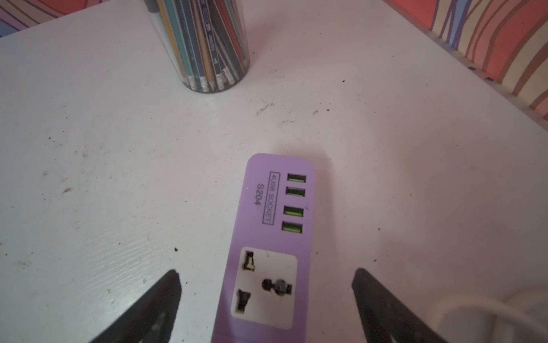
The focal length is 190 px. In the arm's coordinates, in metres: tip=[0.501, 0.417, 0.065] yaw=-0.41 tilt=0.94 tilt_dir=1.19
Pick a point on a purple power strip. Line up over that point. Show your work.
Purple power strip: at (273, 237)
Going straight down, the gripper lands at: (266, 280)
Error right in the image ≈ 0.003 m
Error up in the image ≈ 0.022 m
Image right, in the arm's axes = (cos(yaw), sin(yaw)) = (cos(-0.41), sin(-0.41)) = (0.917, -0.399)
Image up, in the arm's axes = (-sin(yaw), cos(yaw)) = (0.399, 0.917)
Move = error right × image right + error up × image up = 0.003 × (0.917, -0.399) + 0.022 × (0.399, 0.917) = (0.012, 0.019) m
Goal = tip + move = (0.501, 0.417) + (0.012, 0.019) = (0.513, 0.436) m
Length of the move = √(0.012² + 0.019²) = 0.022 m
Already lined up (within 0.02 m)? 0.022 ≥ 0.02, so no
